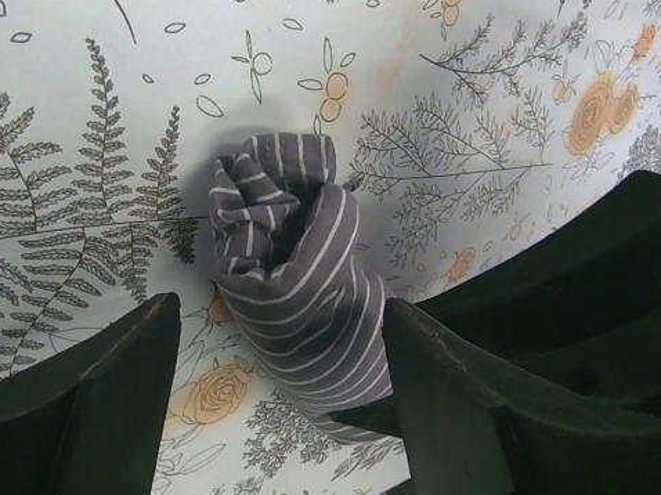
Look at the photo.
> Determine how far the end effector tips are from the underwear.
Something like 0.010 m.
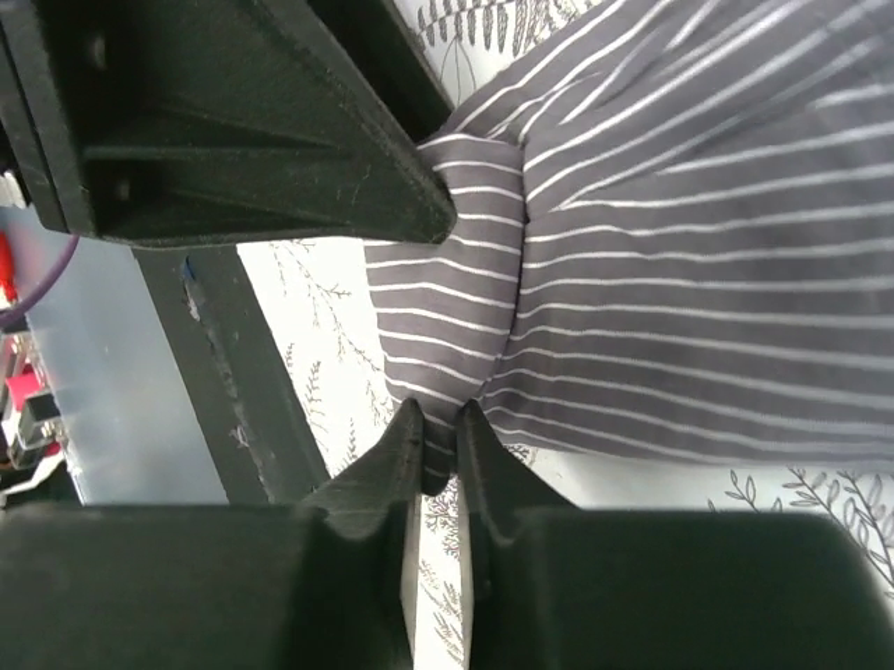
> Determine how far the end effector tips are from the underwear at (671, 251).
Something like 0.070 m.
